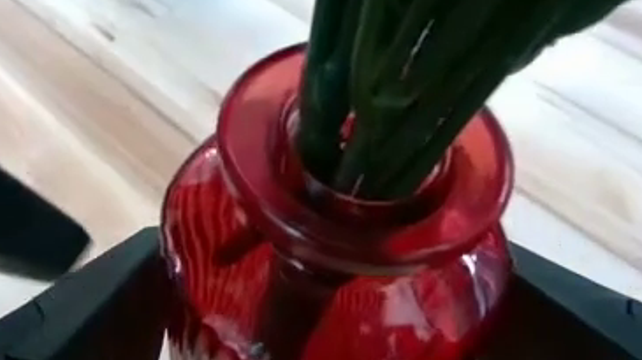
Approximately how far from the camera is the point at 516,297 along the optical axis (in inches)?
3.43

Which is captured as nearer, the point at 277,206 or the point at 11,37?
the point at 277,206

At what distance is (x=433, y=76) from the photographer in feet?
0.20

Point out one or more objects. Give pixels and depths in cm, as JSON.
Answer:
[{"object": "shoulder", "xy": [190, 320], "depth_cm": 8.1}]

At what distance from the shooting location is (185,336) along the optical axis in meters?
0.09

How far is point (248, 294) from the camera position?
0.08 m

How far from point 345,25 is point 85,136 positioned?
0.19 m

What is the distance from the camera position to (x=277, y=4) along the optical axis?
0.30 meters

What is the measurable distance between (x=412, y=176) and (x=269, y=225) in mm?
19

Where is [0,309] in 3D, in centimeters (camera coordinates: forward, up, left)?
(17.7, -4.3, 10.5)

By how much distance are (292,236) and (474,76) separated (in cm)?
2.8

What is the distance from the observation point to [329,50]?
6.8 cm

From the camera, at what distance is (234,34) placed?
0.28 meters

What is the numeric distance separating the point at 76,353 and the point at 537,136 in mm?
249

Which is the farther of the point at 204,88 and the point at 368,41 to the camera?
the point at 204,88

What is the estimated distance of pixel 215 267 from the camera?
0.08m

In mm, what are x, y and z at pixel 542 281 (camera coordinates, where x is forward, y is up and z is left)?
(84, -14, -31)

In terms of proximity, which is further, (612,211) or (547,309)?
(612,211)
